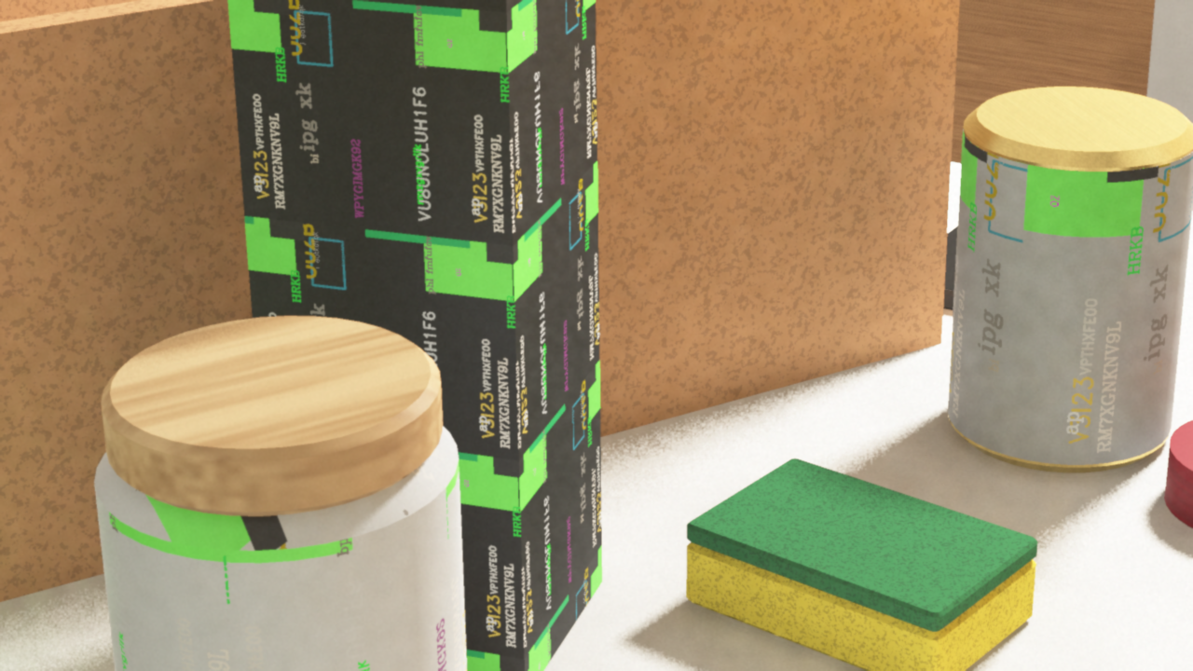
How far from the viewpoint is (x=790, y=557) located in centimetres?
64.9

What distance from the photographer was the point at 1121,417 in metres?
0.743

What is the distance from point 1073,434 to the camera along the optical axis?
74.3 cm

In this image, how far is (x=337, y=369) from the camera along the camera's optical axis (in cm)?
49.1

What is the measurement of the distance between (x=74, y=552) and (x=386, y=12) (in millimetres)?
218

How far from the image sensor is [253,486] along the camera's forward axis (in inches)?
18.01

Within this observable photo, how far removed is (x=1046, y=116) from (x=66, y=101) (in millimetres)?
307

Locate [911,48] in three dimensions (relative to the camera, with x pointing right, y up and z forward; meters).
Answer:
(0.108, 0.098, 0.794)

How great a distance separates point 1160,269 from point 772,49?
0.474ft

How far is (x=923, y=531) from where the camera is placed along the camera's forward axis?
66.2cm

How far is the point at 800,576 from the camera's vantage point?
64.6 centimetres

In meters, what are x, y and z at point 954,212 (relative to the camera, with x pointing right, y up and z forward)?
(0.150, 0.051, 0.974)

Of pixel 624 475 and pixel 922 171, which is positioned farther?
pixel 922 171

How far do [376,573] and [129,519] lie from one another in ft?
0.168

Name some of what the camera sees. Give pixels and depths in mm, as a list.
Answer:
- can (1070, 277): 722 mm

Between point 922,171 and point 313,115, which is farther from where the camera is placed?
point 922,171

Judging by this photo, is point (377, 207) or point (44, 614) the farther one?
point (44, 614)

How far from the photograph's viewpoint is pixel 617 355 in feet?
2.536
